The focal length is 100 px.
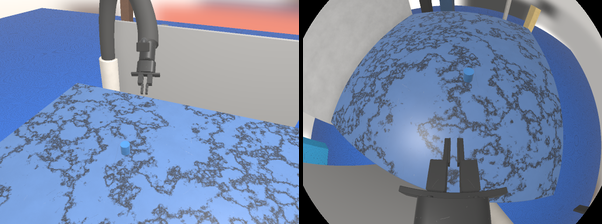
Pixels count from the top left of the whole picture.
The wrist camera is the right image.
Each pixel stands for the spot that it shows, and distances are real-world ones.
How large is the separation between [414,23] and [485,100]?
604 mm

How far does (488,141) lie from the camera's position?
0.645 feet

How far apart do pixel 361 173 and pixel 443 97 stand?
2.137 ft

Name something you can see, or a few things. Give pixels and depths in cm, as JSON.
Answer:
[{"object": "cylinder", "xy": [468, 75], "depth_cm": 21.9}]

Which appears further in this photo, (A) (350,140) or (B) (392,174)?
(A) (350,140)

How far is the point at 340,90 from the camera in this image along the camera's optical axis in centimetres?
26.4

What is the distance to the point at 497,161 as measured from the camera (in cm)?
18.0

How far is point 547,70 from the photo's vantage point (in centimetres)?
26.5

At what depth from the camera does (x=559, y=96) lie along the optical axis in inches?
40.75

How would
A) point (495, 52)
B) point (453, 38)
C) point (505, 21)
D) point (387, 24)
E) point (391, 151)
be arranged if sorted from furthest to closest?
point (505, 21) → point (387, 24) → point (453, 38) → point (495, 52) → point (391, 151)

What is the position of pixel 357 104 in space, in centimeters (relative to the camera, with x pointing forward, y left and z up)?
(24.4, 31.6, 2.6)

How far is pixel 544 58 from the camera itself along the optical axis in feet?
0.958

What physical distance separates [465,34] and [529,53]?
0.903 ft

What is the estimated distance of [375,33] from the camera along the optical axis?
0.334 metres

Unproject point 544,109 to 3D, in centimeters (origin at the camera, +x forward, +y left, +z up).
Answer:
(21.2, -25.9, 0.6)

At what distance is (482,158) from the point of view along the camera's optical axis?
185 mm

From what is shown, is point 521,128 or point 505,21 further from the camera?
point 505,21

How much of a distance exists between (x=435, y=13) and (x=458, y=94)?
66.5 centimetres
